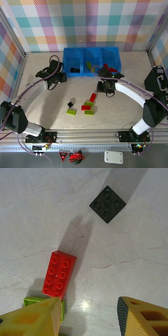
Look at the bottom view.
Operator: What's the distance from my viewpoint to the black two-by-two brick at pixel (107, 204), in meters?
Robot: 0.161 m
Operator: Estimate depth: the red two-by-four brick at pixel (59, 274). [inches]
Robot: 7.2 in
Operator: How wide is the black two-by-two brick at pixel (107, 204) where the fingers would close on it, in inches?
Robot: 1.2 in
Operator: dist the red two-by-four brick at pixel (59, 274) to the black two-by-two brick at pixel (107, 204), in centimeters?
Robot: 10.8 cm
